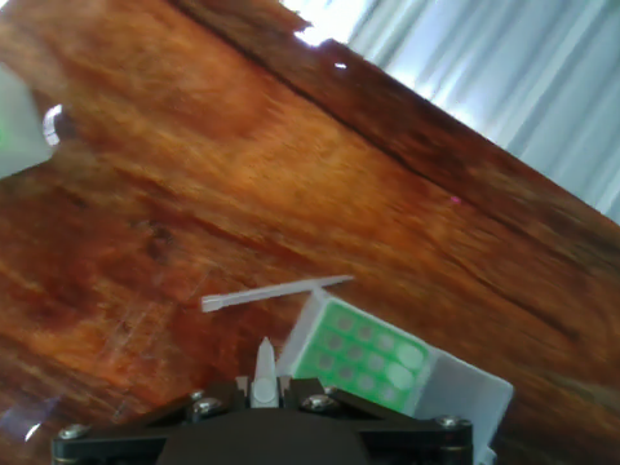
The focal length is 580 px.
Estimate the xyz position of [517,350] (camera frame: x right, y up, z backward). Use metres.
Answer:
(0.205, -0.117, -0.597)

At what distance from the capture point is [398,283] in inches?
23.03

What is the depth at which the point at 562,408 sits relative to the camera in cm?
60.1

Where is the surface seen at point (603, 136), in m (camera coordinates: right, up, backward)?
(0.293, 0.096, -0.605)

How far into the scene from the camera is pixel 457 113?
23.26 inches

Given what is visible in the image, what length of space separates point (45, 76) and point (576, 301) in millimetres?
567

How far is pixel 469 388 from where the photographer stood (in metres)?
0.49

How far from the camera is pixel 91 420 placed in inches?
21.95

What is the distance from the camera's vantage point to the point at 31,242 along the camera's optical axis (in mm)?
552

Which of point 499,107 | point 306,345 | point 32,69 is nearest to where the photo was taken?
point 306,345

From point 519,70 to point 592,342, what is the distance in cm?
28.1

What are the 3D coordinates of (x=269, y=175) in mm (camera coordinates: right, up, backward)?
(-40, 57, -573)

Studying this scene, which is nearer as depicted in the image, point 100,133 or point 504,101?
point 100,133

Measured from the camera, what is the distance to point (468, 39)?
0.59 m

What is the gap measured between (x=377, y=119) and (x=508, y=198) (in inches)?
5.96

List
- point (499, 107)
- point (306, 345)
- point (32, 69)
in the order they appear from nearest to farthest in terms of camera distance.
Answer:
point (306, 345), point (32, 69), point (499, 107)

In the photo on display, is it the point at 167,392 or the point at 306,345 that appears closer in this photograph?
the point at 306,345

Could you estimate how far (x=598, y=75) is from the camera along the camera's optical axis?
0.60 meters

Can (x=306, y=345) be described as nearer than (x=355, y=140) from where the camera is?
Yes

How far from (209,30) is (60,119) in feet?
0.56

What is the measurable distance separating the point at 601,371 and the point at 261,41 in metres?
0.47

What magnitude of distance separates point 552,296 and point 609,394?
4.48 inches

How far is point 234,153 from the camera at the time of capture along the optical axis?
0.57 metres
